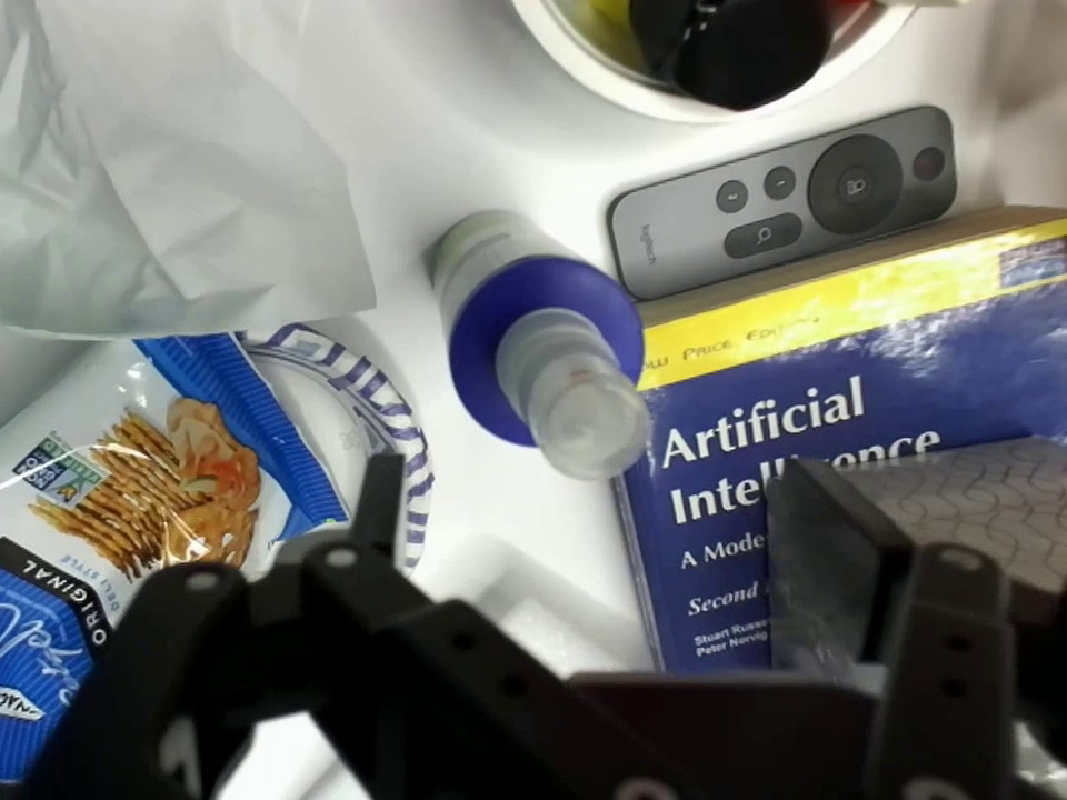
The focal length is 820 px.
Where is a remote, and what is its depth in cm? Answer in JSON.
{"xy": [783, 202], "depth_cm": 32.8}
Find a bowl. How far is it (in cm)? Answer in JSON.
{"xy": [634, 93], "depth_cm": 26.4}
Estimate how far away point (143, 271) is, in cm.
27.1
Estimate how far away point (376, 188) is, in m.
0.324
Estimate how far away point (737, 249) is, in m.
0.332
